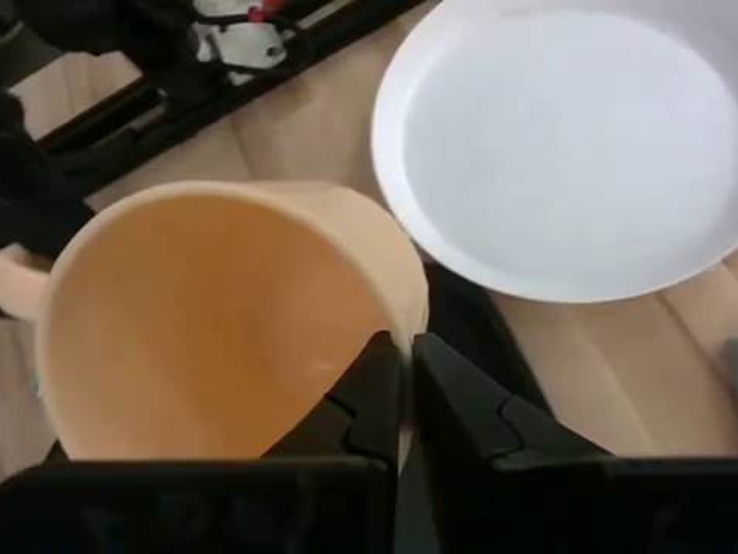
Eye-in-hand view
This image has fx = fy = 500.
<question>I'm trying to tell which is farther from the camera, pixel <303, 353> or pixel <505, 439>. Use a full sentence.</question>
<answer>Checking pixel <303, 353> against pixel <505, 439>, the farther from the camera turns out to be pixel <303, 353>.</answer>
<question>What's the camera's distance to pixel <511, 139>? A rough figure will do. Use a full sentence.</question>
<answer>As far as I can tell, pixel <511, 139> is 0.35 m from the camera.</answer>
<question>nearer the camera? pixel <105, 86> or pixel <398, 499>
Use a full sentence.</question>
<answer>Pixel <105, 86> and pixel <398, 499> differ in depth, and the closer of them is pixel <398, 499>.</answer>
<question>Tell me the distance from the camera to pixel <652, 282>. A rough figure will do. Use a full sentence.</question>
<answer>The distance from the camera to pixel <652, 282> is 0.29 m.</answer>
